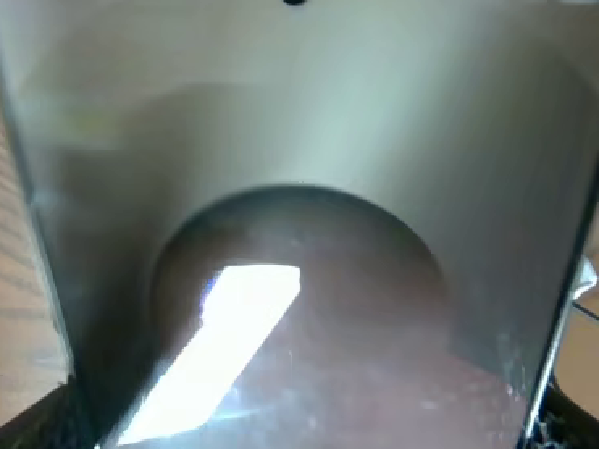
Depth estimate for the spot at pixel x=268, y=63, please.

About 2.7 in.

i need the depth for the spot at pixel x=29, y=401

Maybe 13.9 in.

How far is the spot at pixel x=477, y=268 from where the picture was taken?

About 3.2 in from the camera.

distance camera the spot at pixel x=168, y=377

The camera is 3.4 in from the spot at pixel x=168, y=377.

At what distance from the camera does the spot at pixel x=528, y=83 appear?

It's about 2.8 in away.

